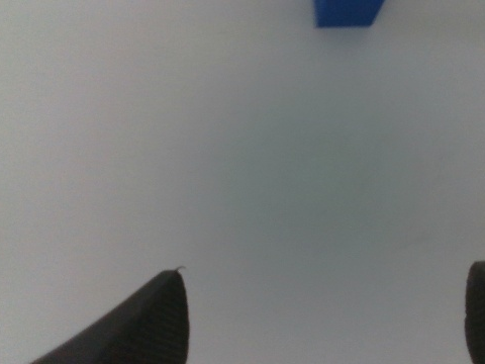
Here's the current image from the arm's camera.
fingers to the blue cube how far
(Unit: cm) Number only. 30.6
